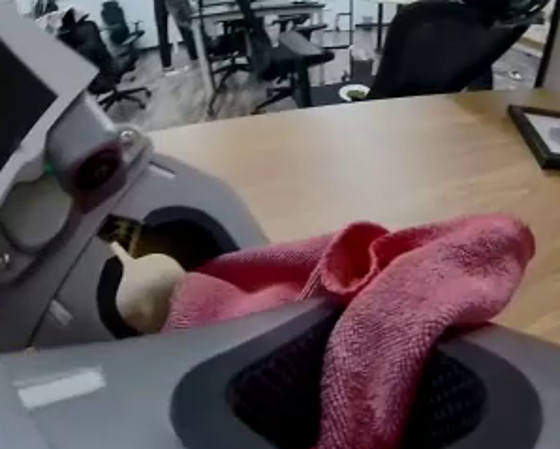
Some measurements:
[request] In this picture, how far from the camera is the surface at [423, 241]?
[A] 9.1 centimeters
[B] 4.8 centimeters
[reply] A
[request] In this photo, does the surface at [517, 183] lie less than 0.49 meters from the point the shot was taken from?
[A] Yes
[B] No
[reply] A
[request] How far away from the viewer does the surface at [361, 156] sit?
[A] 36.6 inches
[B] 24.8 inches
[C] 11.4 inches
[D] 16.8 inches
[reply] C
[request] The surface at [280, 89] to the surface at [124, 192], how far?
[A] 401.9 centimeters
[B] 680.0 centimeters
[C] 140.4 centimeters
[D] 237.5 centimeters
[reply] D
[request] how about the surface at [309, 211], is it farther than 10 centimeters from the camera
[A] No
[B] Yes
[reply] B
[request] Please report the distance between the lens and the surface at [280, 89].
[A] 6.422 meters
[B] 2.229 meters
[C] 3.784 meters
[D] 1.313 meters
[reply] B
